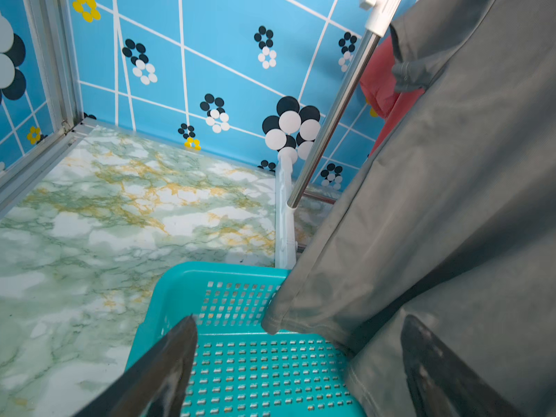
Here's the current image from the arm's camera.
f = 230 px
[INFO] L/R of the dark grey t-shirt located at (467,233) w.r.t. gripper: right
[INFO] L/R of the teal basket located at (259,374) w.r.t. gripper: left
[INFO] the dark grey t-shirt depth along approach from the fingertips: 106 millimetres
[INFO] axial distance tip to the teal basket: 112 millimetres
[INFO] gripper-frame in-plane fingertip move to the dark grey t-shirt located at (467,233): right by 151 millimetres, then down by 32 millimetres
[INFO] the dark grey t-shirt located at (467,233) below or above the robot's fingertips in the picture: above
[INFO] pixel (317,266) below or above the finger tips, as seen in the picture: above
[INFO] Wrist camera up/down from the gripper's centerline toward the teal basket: down
